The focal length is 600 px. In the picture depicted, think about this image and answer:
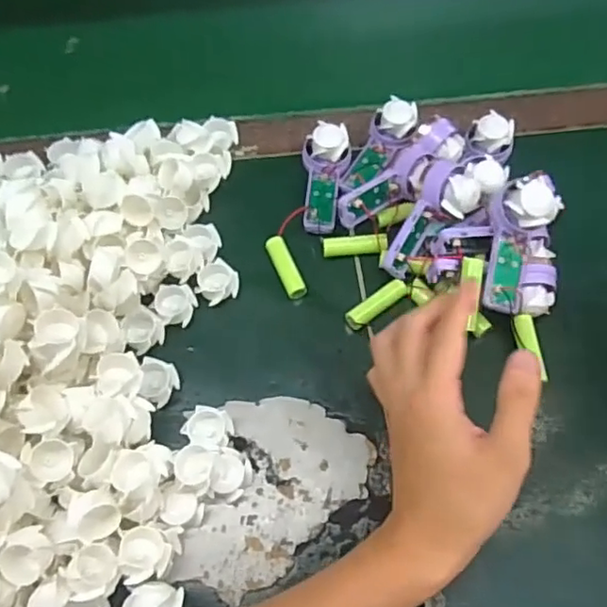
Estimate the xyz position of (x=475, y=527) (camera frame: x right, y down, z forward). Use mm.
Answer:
(89, 116, 312)

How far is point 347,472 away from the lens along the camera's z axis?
0.40 metres

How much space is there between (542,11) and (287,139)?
0.42 metres

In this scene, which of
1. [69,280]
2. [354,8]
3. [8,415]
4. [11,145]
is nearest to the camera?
[8,415]

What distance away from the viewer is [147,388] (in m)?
0.41

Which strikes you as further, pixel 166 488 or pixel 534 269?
pixel 534 269

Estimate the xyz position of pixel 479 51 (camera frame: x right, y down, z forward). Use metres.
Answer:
(0.221, -0.317, 0.756)

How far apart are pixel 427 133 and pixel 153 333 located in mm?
260

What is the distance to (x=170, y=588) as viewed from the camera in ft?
1.12

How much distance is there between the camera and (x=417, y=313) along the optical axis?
0.35m

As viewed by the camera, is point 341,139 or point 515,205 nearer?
point 515,205

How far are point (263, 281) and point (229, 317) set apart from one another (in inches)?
1.46

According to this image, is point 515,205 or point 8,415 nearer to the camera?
point 8,415

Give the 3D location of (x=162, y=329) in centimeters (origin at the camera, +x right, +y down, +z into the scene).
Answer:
(-10.0, 1.8, 42.7)

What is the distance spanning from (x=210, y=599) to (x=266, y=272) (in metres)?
0.22

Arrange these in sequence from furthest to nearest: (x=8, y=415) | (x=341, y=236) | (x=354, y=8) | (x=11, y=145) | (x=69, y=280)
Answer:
(x=354, y=8) > (x=11, y=145) > (x=341, y=236) > (x=69, y=280) > (x=8, y=415)

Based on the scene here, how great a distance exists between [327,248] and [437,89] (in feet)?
1.39

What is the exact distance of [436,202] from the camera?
1.407ft

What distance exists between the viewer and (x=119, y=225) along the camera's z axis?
415 millimetres

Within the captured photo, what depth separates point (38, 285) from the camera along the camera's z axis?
0.36m

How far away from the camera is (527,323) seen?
0.43 meters

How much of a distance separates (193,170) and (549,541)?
0.36 m

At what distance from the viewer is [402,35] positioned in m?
0.75
